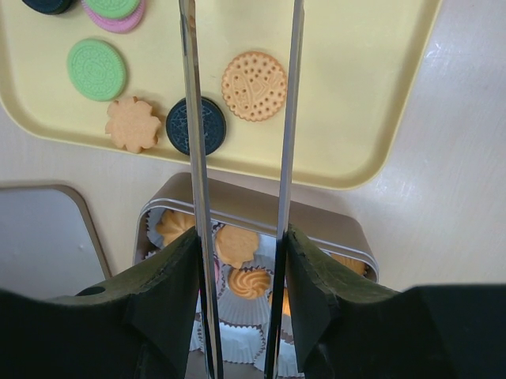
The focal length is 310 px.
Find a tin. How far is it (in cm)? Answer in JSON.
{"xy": [237, 207], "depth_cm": 23.9}
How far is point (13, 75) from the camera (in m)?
0.247
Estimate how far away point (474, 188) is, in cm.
25.5
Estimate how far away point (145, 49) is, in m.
0.230
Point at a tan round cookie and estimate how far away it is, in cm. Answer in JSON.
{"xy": [254, 86], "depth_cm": 22.6}
